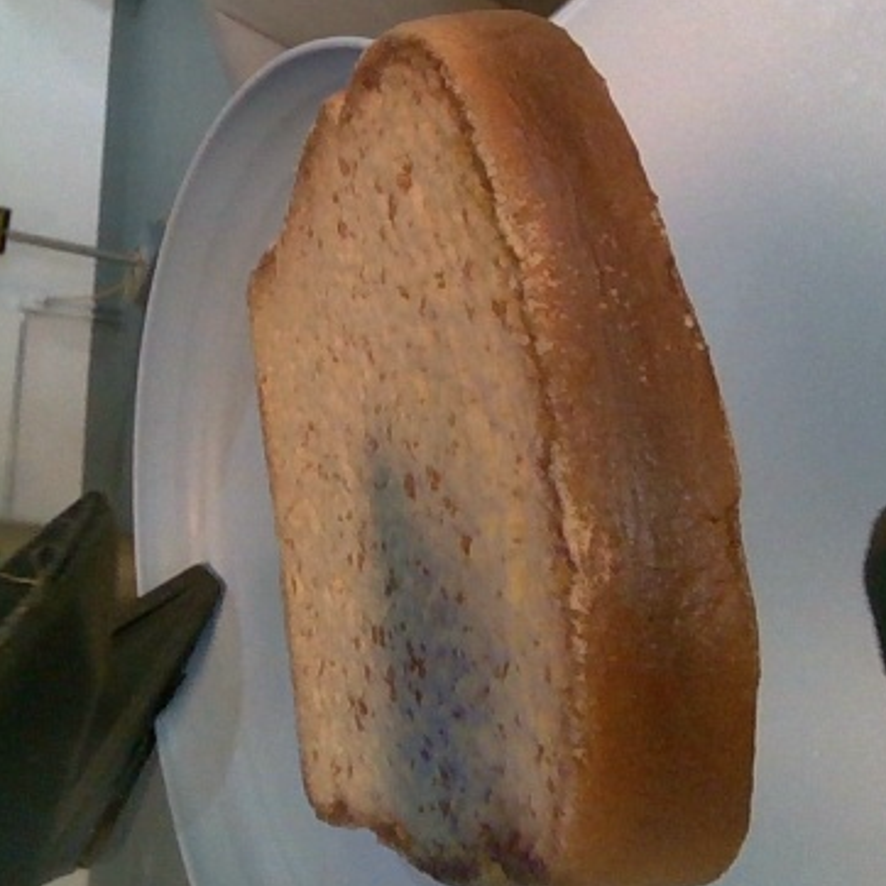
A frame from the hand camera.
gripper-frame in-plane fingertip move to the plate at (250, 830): left by 5.0 centimeters and down by 17.2 centimeters
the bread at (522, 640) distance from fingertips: 1.1 centimeters
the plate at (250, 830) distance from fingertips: 19.4 centimeters
